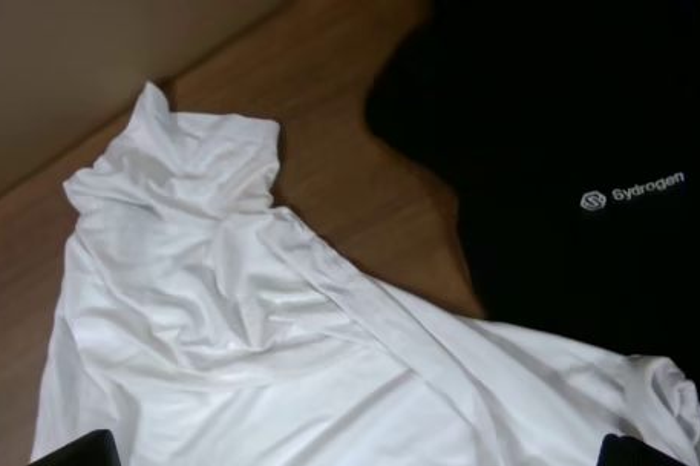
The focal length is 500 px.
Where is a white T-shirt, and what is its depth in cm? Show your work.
Location: (337, 419)
Edge pixels: (57, 308), (693, 386)
Size in pixels = sqrt((693 - 57)^2 + (386 - 308)^2) = 641 px
Physical size ≈ 55.5 cm
Distance from the camera = focal length * physical size / size in pixels = 500 * 55.5 / 641 = 43.3 cm
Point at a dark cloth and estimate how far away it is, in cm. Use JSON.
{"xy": [555, 100], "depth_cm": 42.0}
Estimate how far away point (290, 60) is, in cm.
48.4
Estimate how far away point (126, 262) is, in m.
0.472
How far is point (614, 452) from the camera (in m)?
0.090
